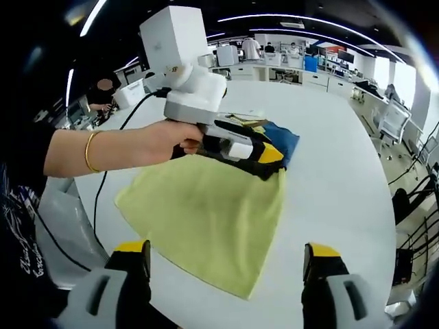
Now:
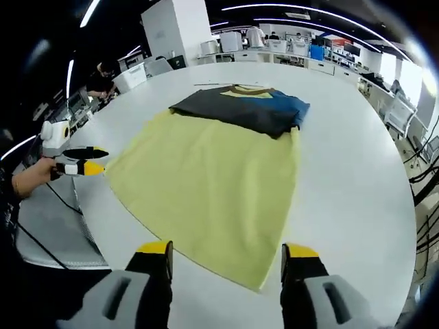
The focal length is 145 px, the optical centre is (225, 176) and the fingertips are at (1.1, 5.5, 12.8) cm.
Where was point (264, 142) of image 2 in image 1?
[255, 181]
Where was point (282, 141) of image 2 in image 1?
[270, 182]
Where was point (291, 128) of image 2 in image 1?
[279, 169]
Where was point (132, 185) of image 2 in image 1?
[146, 218]
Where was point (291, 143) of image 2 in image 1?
[278, 185]
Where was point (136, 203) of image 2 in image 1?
[150, 235]
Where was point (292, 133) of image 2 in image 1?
[279, 175]
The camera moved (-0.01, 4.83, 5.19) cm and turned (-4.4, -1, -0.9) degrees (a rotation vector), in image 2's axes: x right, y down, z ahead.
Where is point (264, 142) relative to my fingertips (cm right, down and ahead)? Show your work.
Same point in image 1: (255, 181)
Lens distortion: too large to triangulate
Estimated depth ≈ 21.9 cm
Right of the camera ≈ 6.2 cm
Down from the camera ≈ -5.4 cm
From the fingertips = (right, down, depth) - fingertips = (6.2, -5.4, 21.9) - (1.1, 5.5, 12.8) = (5.1, -10.9, 9.1) cm
Would closing now pinch that exact spot? no
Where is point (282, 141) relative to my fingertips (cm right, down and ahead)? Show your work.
Same point in image 1: (270, 182)
Lens distortion: too large to triangulate
Estimated depth ≈ 21.5 cm
Right of the camera ≈ 9.1 cm
Down from the camera ≈ -5.6 cm
From the fingertips = (right, down, depth) - fingertips = (9.1, -5.6, 21.5) - (1.1, 5.5, 12.8) = (8.0, -11.1, 8.7) cm
Would closing now pinch that exact spot? no
